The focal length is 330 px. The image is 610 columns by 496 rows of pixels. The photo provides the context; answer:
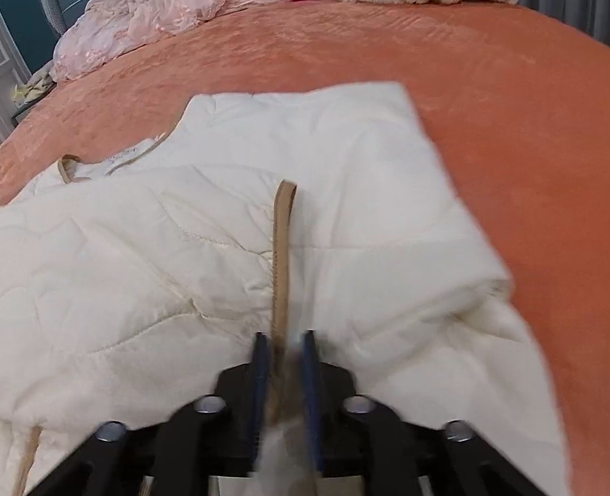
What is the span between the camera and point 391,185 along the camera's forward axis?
0.145 meters

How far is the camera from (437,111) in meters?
0.263

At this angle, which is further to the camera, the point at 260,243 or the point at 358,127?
the point at 358,127

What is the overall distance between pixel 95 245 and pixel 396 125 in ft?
0.595

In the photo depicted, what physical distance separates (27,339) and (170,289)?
9.2 centimetres

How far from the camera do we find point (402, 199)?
13.9 cm

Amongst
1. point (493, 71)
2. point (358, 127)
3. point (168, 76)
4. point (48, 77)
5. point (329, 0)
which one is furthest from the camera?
point (48, 77)

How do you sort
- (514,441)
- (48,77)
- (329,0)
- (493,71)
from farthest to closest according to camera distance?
(48,77)
(329,0)
(493,71)
(514,441)

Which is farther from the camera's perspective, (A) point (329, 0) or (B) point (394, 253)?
(A) point (329, 0)

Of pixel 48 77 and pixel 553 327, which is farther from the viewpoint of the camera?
pixel 48 77

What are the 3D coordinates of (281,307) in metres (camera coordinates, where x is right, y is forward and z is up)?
(-0.009, 0.127, -0.023)

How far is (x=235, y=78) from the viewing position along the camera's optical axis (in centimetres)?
39.8

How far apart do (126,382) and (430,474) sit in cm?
11.3

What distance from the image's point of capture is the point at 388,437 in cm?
6.3

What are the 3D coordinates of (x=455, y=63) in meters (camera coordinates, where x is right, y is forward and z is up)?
(0.193, 0.337, 0.232)

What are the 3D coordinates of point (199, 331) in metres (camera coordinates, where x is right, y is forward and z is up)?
(-0.042, 0.123, -0.033)

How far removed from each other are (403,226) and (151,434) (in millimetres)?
115

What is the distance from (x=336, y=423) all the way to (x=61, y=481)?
2.61 inches

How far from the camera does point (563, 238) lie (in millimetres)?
158

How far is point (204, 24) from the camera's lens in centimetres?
83.5

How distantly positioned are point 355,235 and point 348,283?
0.023 metres

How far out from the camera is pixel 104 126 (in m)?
0.413

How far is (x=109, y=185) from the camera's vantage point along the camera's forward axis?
16.8cm
